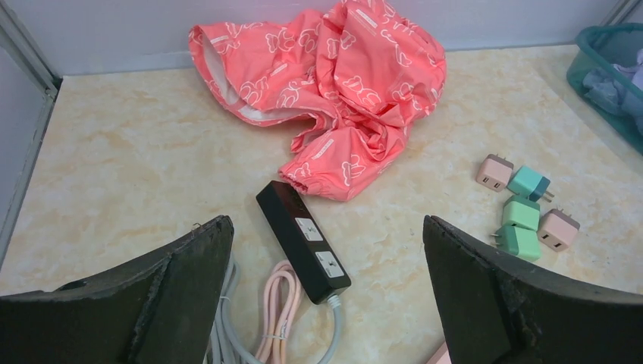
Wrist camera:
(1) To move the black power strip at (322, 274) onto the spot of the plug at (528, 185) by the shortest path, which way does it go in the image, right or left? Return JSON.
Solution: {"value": "right"}
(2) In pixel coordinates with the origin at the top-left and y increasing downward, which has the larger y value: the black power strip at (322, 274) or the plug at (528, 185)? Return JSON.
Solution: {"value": "the black power strip"}
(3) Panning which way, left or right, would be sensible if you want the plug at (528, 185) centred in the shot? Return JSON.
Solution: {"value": "right"}
